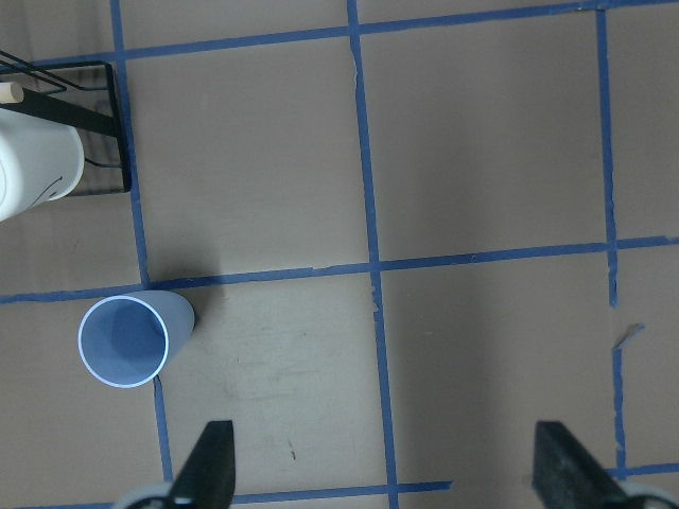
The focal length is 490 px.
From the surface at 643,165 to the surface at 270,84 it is 38.4 centimeters.
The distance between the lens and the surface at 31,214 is 51.6 centimeters.
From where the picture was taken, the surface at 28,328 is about 52.7 centimeters away.
